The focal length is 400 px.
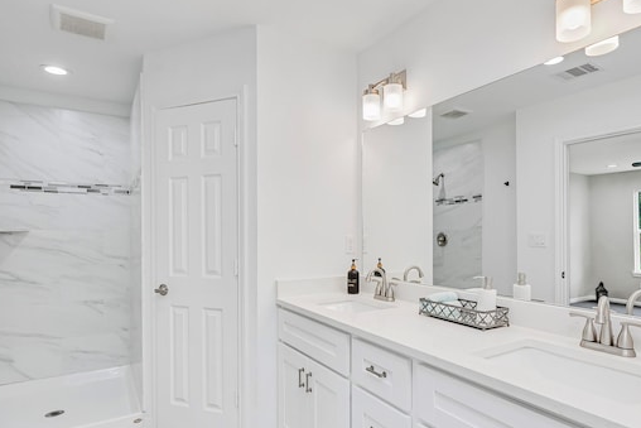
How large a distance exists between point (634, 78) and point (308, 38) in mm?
1706

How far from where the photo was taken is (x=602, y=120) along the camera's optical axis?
4.30 ft

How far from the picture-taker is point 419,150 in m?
2.14

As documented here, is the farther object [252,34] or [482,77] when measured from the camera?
[252,34]

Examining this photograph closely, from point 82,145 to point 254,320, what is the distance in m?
2.49

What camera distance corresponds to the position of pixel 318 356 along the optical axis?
5.88ft

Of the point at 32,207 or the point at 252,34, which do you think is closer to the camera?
the point at 252,34

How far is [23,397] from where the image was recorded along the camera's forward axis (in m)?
3.17

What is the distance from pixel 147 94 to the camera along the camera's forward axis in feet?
8.55

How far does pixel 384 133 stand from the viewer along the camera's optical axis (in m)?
2.36

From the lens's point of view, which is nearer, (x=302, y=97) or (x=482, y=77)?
(x=482, y=77)

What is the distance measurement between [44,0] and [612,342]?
9.28 ft

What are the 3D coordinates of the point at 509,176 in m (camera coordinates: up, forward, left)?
(0.17, 1.69, -0.83)

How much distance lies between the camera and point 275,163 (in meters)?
2.28

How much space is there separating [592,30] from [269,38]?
5.25ft

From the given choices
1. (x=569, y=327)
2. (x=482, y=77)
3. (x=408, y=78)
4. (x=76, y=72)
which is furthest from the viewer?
(x=76, y=72)

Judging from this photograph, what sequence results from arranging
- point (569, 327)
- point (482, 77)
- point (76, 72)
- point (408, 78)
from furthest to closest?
1. point (76, 72)
2. point (408, 78)
3. point (482, 77)
4. point (569, 327)

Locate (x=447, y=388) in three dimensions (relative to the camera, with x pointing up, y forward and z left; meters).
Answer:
(-0.51, 1.12, -0.37)

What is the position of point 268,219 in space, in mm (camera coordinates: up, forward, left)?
(-32, 2243, 285)

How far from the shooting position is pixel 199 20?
225 centimetres

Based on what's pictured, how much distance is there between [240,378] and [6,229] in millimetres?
2404

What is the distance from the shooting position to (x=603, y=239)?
132 centimetres

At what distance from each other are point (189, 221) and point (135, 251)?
101 centimetres
